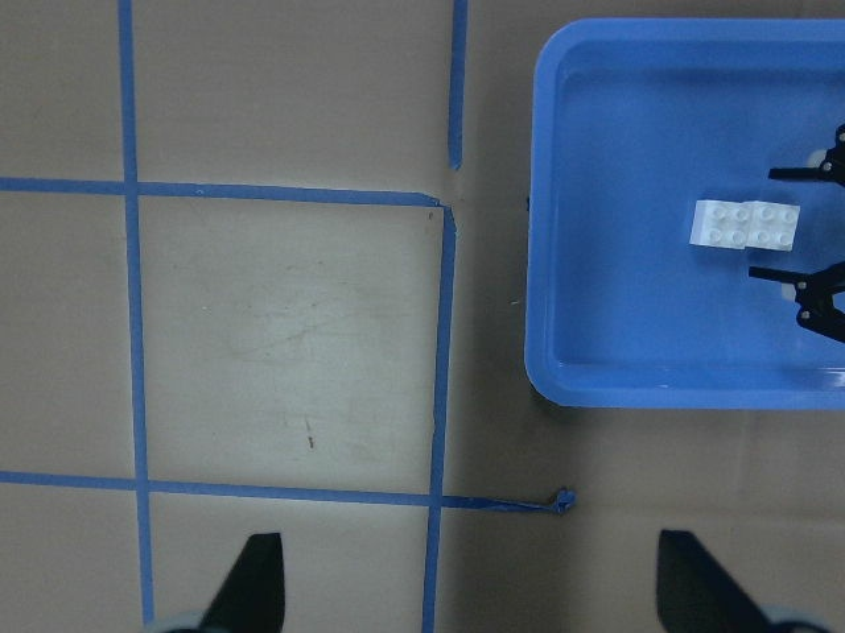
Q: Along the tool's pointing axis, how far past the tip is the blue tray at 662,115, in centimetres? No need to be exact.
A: 30 cm
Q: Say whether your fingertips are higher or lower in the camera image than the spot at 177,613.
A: higher
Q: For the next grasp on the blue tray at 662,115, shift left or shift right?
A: right
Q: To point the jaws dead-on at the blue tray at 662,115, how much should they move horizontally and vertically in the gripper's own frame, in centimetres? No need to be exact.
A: 15 cm right, 17 cm up
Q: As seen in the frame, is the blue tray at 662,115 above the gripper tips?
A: yes
